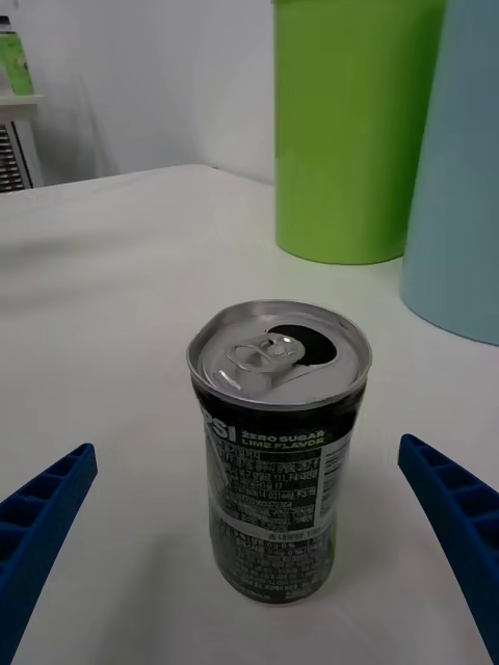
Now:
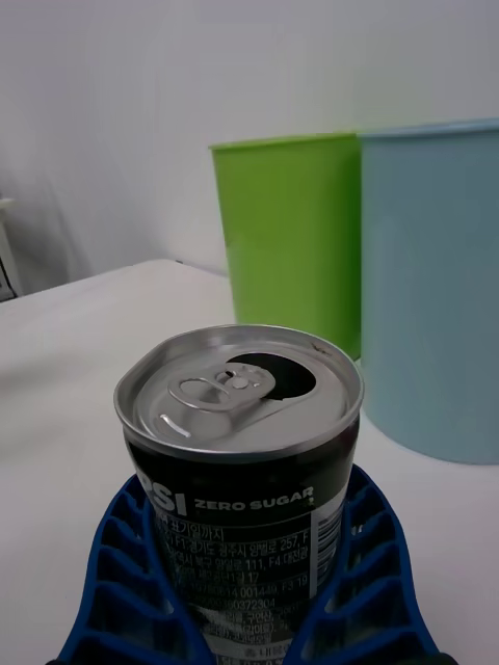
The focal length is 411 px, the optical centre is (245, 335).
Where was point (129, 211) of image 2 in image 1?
[167, 111]
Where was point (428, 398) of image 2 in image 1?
[476, 274]
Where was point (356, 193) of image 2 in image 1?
[427, 61]
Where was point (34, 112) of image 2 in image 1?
out of view
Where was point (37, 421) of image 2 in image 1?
[72, 282]
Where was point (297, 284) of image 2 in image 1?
[348, 163]
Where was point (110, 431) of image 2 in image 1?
[144, 295]
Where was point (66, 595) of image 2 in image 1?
[101, 411]
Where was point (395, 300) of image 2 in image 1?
[458, 165]
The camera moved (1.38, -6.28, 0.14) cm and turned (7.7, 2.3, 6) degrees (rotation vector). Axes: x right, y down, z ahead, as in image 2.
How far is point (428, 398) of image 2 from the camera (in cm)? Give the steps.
In image 1: (476, 274)
Lens distortion: small
Corrected for the turn = (476, 274) rotated by (-7.7, -2.3, -6) degrees = (447, 308)
Shift in y = 308 - 398 = -90 px
Pixels from centre = 308 - 335 = -27 px
Depth = (focal length * move down - pixels from centre * move ahead) / shift = (411 * (-6.28) - (-27) * 0.14) / (-90) = (-2581.08 - (-3.78)) / (-90) = -2577.3 / (-90) = 28.6 cm
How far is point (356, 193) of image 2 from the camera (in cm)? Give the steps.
In image 1: (427, 61)
Lens distortion: too large to triangulate
Depth by eye ~ 34.5 cm
